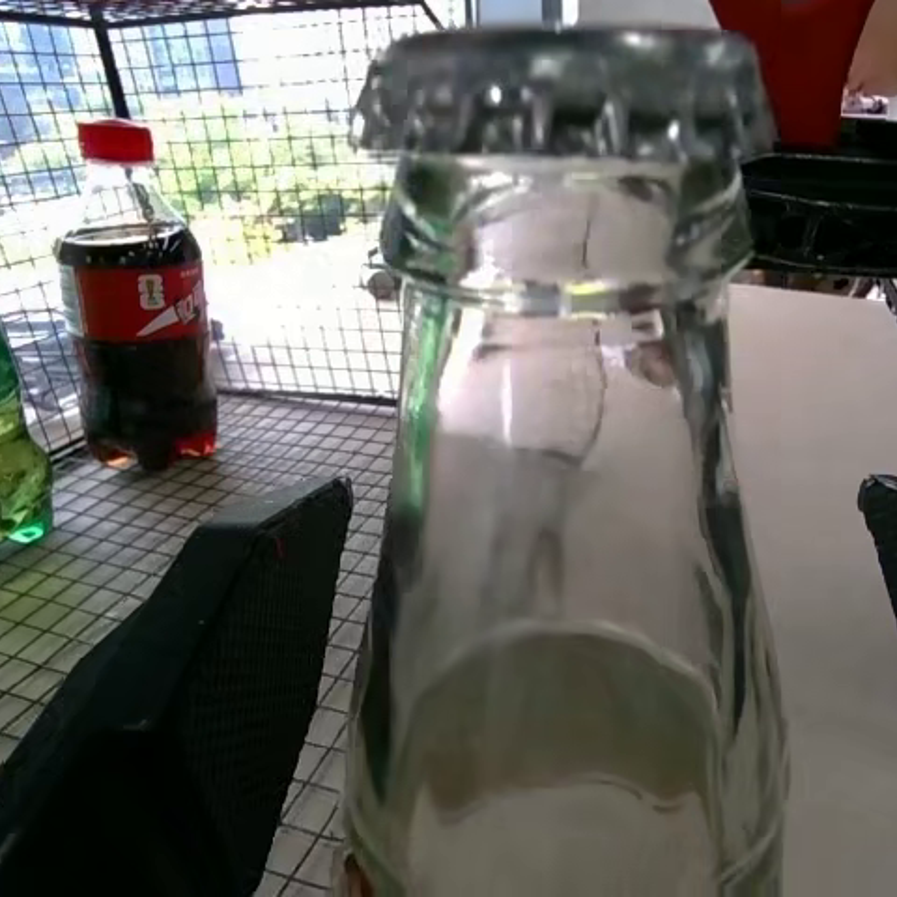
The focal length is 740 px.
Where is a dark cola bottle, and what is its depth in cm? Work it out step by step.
Position in the image: (133, 290)
Opposite edges: (111, 121), (156, 469)
Span in the image = √((156 − 111)² + (469 − 121)²) = 351 px
True span ≈ 16.2 cm
Distance from the camera = focal length × true span / span in the image = 740 × 16.2 / 351 = 34.2 cm
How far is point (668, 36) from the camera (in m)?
0.074
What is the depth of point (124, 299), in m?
0.331
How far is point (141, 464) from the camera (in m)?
0.369
